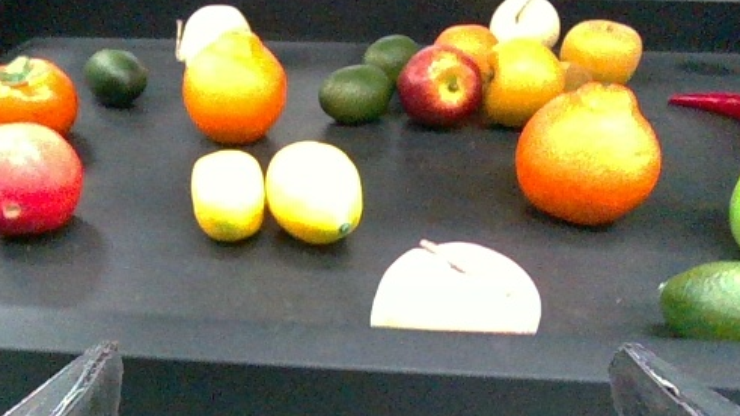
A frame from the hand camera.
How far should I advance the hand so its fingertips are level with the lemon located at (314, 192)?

Roughly 280 millimetres.

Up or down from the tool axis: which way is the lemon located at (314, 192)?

It's down.

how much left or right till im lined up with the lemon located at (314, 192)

Estimate: 7 millimetres to the left.

